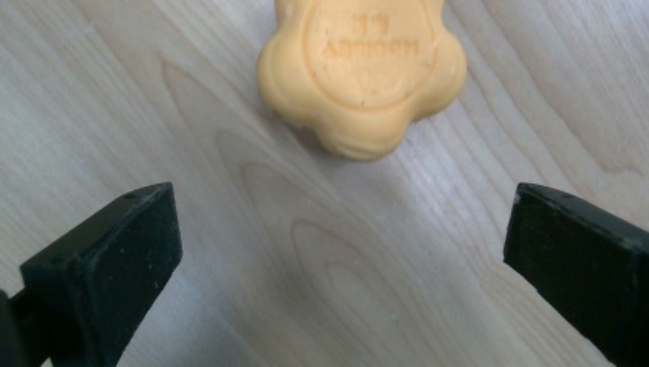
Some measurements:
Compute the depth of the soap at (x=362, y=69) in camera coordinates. about 0.088 m
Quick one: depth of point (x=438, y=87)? about 0.091 m
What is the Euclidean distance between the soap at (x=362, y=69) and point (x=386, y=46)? about 0.009 m
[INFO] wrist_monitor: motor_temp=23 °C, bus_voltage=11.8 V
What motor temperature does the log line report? The log line reports a motor temperature of 23 °C.
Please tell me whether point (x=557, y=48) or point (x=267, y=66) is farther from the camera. point (x=557, y=48)
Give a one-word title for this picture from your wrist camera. Soap
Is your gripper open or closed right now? My gripper is open.
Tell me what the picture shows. A yellow-orange, flower-shaped bar with stamped lettering sits on a light wood-grain surface, with two dark gripper fingers at the sides.
